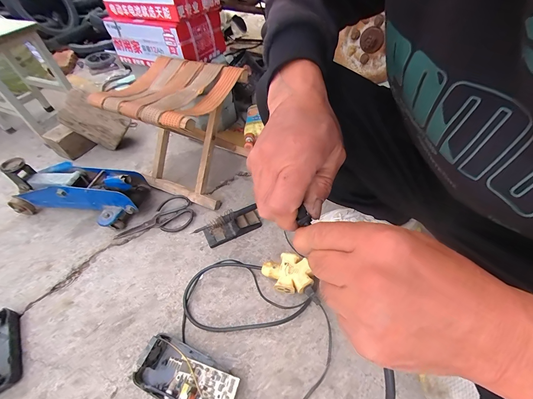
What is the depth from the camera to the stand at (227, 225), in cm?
66.2
